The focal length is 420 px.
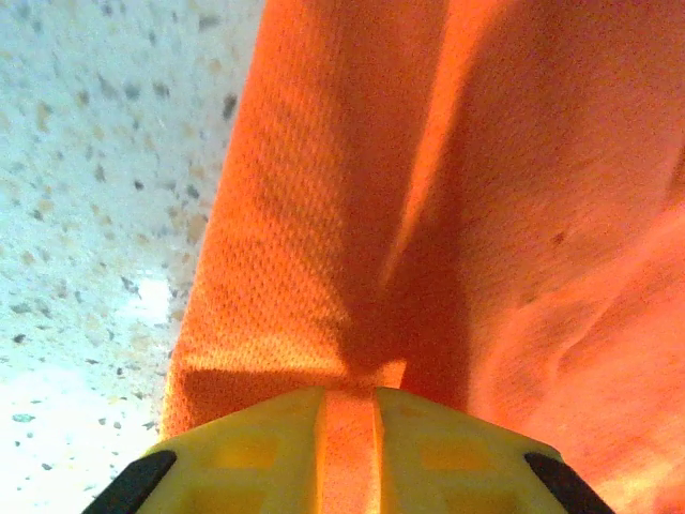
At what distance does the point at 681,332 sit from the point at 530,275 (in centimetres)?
5.1

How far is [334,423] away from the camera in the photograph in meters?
0.100

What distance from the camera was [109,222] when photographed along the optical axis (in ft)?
0.266

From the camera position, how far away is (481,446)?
67 millimetres

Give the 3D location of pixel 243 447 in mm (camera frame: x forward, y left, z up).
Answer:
(70, 17, -32)

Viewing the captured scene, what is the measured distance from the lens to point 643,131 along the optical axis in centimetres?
8.6

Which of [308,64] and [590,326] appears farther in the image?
[590,326]

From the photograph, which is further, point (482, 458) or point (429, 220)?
point (429, 220)

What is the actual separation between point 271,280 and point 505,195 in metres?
0.052

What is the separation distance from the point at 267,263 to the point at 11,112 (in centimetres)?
5.2

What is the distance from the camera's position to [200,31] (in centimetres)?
7.3

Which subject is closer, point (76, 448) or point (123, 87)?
point (123, 87)

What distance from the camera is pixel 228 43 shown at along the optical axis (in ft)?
0.243

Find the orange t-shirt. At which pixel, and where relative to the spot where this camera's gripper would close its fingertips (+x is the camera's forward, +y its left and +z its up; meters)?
[353, 161], offset (-0.011, -0.001, 0.053)

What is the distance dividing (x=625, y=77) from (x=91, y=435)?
14.0 cm

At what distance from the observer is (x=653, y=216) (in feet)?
0.304

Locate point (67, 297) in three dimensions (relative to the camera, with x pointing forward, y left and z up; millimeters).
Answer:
(85, 56, -8)

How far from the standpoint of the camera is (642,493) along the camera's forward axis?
12.2cm
